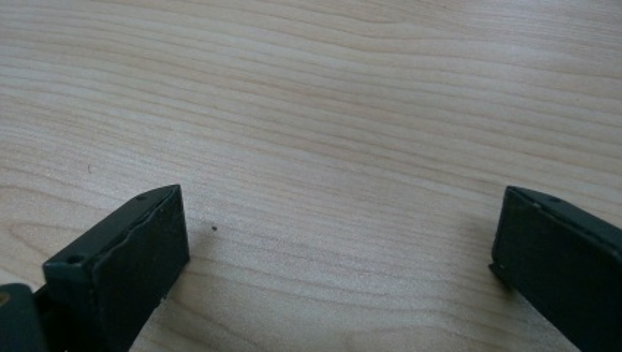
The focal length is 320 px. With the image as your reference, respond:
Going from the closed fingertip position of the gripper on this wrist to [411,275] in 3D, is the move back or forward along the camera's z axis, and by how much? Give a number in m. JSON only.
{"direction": "back", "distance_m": 0.020}

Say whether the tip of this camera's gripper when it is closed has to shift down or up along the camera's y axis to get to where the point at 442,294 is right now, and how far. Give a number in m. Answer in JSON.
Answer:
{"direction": "down", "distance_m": 0.027}

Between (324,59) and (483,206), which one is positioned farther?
(324,59)

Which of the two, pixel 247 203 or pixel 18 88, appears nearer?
pixel 247 203

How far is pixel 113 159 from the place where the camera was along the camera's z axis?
0.361 ft

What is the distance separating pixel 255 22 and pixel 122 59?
2.29 inches

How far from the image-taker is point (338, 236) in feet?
0.322

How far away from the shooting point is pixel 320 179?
107mm

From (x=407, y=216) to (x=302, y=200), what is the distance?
33 millimetres

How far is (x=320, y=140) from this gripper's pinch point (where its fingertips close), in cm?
2.0

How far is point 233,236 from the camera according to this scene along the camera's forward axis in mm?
98

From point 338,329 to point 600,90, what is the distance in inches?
5.30

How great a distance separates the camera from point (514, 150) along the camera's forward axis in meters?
0.111

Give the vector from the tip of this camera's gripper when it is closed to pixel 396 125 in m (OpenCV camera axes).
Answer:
(0.023, -0.025, 0.004)

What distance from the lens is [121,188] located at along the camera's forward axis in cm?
10.5

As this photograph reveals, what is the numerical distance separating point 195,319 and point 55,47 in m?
0.130

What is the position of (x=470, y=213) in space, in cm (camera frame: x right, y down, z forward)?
(5.1, 1.2, 10.1)

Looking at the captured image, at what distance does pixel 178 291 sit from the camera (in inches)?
3.58

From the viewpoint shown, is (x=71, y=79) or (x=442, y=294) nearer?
(x=442, y=294)

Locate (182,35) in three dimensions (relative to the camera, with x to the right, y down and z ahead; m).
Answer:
(-0.056, -0.061, 0.138)

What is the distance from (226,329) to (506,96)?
127 mm

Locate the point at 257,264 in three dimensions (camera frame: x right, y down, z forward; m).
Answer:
(-0.016, 0.026, 0.095)

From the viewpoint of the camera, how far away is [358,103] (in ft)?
0.396

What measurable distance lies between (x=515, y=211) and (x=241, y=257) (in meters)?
0.074

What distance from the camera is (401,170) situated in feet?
0.355
